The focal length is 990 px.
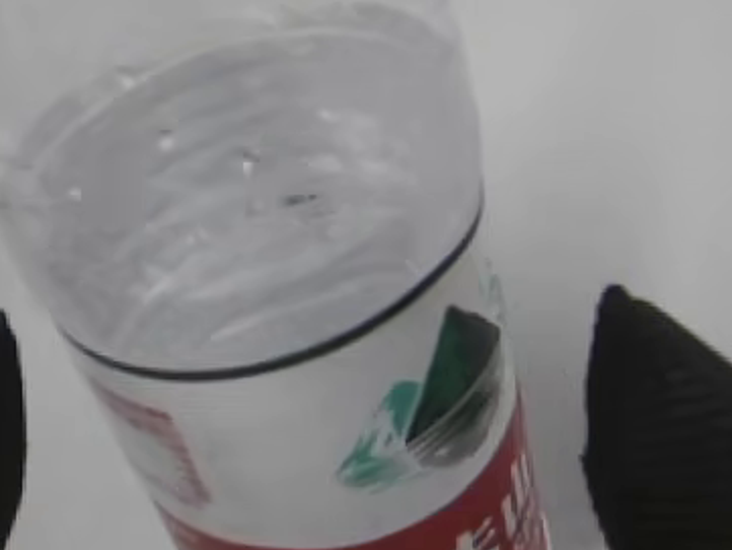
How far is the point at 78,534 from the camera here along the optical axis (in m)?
0.260

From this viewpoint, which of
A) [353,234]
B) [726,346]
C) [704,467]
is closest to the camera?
[704,467]

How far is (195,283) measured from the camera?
4.46 inches

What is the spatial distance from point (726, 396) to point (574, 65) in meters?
0.292

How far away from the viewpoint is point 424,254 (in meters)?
0.120

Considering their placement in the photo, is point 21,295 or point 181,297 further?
point 21,295

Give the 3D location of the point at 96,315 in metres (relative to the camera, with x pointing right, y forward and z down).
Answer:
(-0.033, 0.121, 0.005)

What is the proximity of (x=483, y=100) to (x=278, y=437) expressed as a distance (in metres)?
0.257

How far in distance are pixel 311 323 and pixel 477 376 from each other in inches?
1.24

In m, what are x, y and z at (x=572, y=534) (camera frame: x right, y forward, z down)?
(0.046, 0.235, 0.057)

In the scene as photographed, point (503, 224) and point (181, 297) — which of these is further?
point (503, 224)

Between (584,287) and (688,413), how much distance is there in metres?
0.196

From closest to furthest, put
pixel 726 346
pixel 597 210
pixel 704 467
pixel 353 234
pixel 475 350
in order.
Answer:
1. pixel 704 467
2. pixel 353 234
3. pixel 475 350
4. pixel 726 346
5. pixel 597 210

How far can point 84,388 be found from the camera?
0.297 meters

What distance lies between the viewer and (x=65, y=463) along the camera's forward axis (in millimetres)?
278

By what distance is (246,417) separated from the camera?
0.405 ft

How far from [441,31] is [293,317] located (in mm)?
300

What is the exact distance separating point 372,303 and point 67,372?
0.681ft

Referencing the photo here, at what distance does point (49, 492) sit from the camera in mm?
272

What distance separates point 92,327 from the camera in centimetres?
12.2

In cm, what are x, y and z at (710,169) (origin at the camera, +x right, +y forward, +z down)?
(10.6, 31.3, -3.3)

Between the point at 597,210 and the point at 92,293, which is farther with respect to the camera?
the point at 597,210

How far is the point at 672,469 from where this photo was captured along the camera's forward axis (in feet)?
0.320
